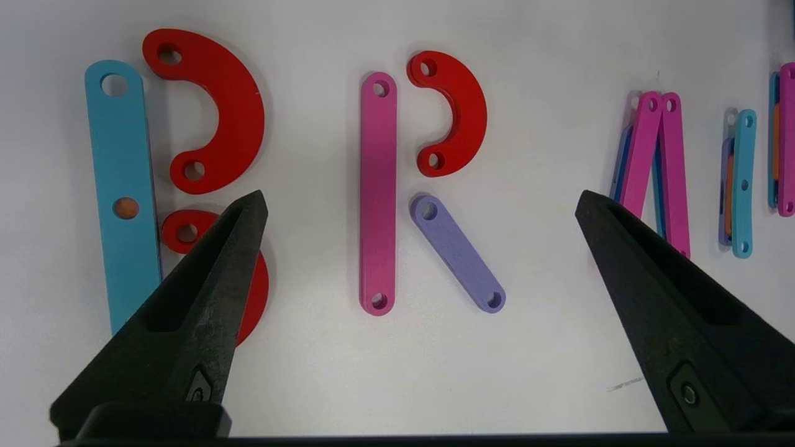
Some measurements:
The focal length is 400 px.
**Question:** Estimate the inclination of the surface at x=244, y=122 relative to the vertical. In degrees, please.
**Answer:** 90°

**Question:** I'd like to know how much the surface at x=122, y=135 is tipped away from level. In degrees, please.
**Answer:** 0°

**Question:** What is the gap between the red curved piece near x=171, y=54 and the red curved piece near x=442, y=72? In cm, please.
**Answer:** 7.9 cm

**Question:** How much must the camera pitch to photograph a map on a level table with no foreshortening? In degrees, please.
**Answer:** 22°

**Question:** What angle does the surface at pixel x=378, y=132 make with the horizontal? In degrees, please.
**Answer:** 3°

